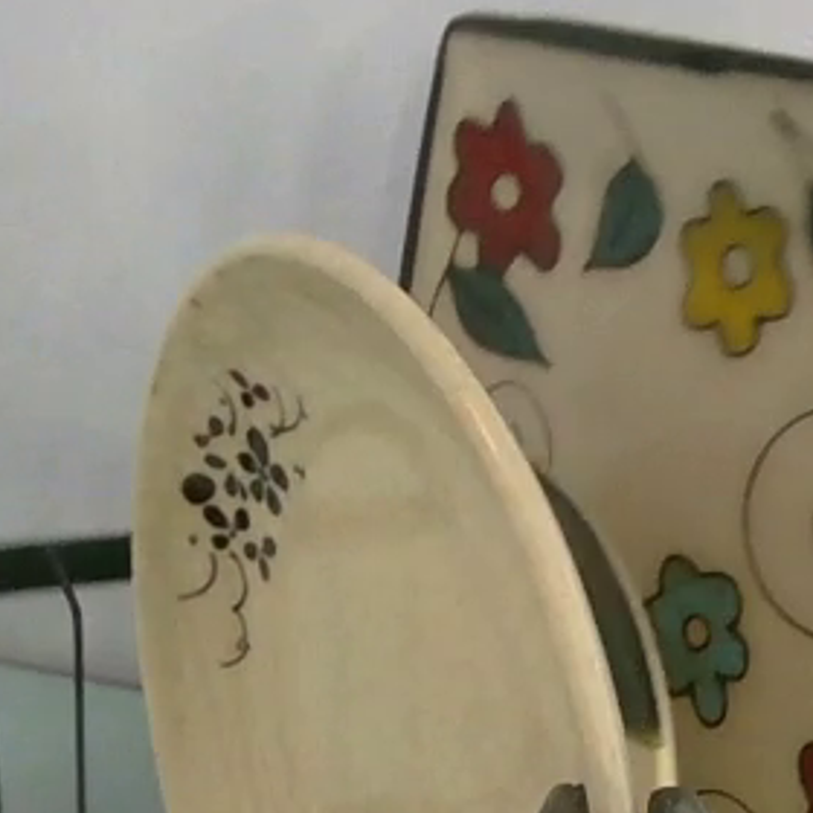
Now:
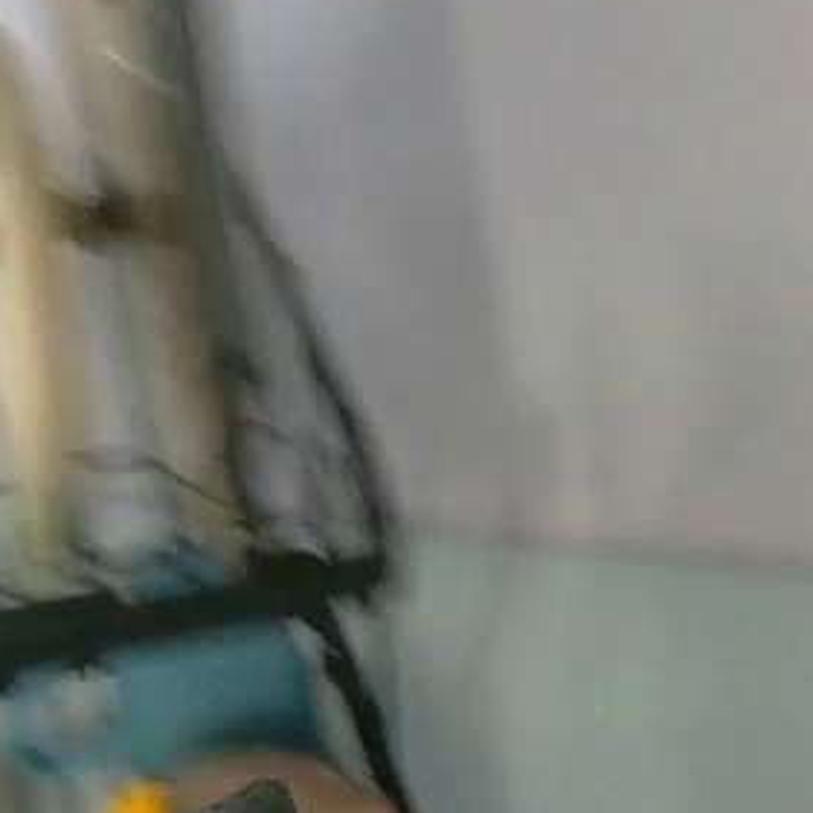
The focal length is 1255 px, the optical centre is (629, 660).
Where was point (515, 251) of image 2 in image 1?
hidden
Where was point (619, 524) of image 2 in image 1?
hidden
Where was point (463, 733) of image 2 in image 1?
out of view
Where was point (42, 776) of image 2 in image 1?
out of view
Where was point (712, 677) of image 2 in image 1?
out of view
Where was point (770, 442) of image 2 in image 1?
hidden
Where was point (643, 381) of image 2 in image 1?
hidden
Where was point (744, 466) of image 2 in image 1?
hidden
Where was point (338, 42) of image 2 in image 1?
hidden
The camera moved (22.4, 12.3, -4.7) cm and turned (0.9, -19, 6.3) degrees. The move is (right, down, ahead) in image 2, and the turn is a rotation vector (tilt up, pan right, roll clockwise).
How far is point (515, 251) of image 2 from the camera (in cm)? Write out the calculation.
In image 1: hidden, so can't triangulate
Depth ≈ 56.7 cm
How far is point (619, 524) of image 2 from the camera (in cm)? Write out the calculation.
In image 1: hidden, so can't triangulate
Depth ≈ 67.8 cm
